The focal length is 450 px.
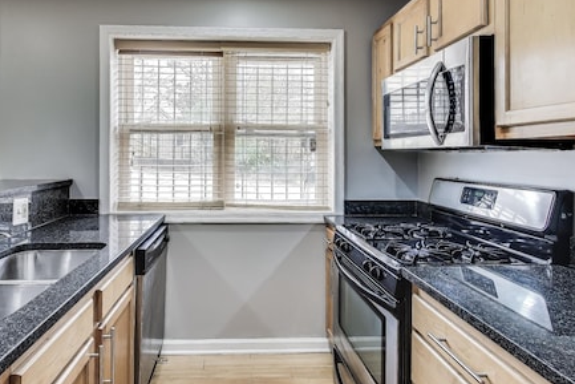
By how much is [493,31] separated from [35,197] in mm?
2252

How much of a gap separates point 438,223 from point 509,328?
1.65m

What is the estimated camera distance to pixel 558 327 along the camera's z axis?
112 centimetres

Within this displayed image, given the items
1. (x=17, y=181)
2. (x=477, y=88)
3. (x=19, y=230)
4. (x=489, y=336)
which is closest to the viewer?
(x=489, y=336)

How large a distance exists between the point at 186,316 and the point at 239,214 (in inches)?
29.6

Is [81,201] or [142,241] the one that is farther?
[81,201]

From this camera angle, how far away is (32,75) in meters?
2.72

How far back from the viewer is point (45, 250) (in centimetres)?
192

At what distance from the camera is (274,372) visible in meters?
2.71

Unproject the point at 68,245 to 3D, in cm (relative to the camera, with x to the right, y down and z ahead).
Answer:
(-99, 24, 196)

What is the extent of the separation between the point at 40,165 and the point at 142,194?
0.67 meters

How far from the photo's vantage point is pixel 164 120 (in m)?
2.92

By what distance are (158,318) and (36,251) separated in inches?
33.8

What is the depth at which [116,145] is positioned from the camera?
113 inches

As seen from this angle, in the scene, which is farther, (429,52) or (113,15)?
(113,15)

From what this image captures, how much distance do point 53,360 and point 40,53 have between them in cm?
231

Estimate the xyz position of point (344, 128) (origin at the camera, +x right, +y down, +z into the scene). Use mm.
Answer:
(366, -420, 3008)

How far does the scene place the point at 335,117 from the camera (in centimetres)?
300

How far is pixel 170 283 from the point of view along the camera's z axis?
9.53 ft

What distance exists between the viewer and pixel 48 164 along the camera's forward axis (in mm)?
2770

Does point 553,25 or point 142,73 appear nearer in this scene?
point 553,25

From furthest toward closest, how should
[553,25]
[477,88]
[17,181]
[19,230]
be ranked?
[17,181], [19,230], [477,88], [553,25]

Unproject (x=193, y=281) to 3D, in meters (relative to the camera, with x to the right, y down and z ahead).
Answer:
(-0.62, 0.58, 2.93)
